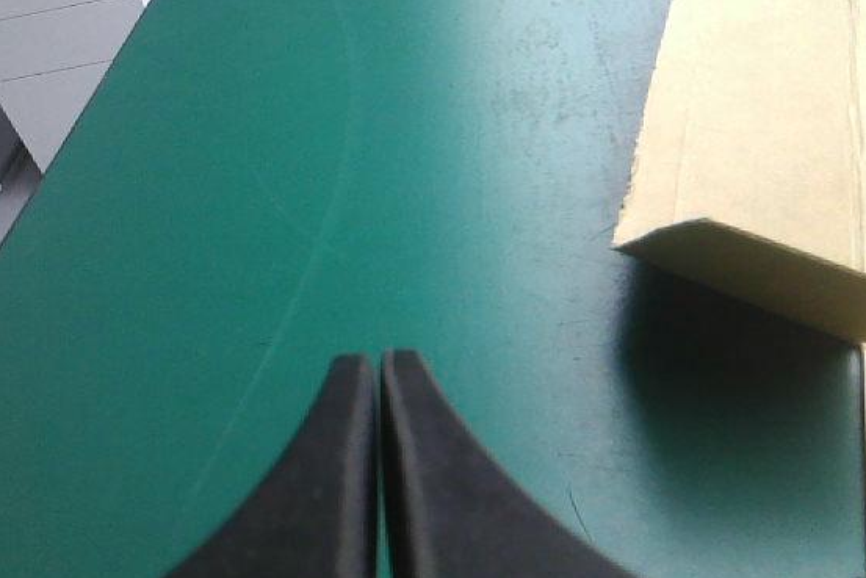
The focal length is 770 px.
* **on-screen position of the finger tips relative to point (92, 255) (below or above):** Below
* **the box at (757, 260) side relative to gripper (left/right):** Right
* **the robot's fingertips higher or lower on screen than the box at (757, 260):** Lower
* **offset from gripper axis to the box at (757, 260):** Right: 140 millimeters, down: 46 millimeters
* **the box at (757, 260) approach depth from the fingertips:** 154 millimeters
